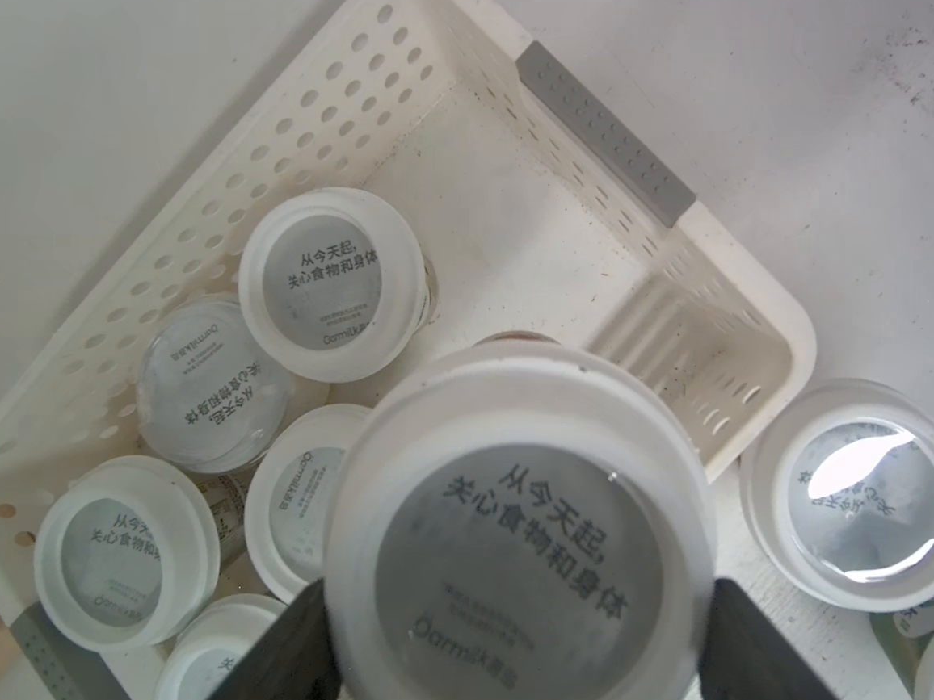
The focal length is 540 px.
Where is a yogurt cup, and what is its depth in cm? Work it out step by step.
Location: (519, 542)
Endpoints: (323, 563), (714, 563)
Span in the image = 714 − 323 = 391 px
Real span ≈ 6.0 cm
Distance = focal length × real span ÷ span in the image = 540 × 6.0 ÷ 391 = 8.3 cm
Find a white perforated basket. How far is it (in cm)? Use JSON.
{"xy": [297, 98], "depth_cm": 21.9}
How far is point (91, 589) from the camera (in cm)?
22.0
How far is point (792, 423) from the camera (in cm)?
18.4
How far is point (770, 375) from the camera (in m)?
0.190
